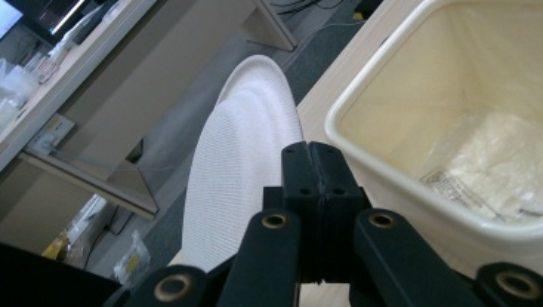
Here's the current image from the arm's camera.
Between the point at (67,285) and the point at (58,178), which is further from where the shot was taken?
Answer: The point at (58,178), by depth.
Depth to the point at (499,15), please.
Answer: I'd estimate 0.22 meters.
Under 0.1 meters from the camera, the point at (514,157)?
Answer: no
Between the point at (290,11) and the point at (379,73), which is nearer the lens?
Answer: The closer one is the point at (379,73).
